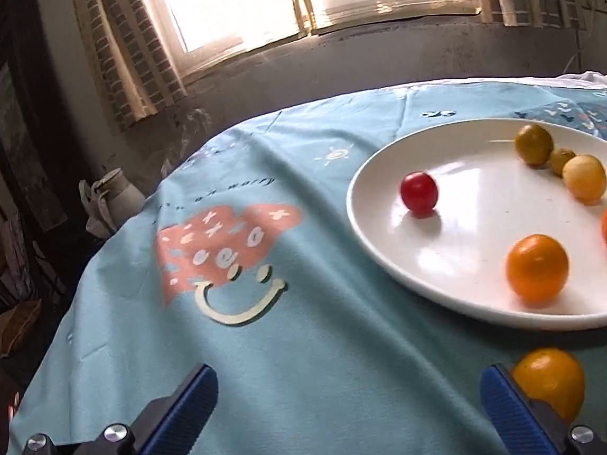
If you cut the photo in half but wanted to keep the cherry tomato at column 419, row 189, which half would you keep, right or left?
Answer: right
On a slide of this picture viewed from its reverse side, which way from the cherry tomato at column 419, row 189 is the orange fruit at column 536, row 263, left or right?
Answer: left
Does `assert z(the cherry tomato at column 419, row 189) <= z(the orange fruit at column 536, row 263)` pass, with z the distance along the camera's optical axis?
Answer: no
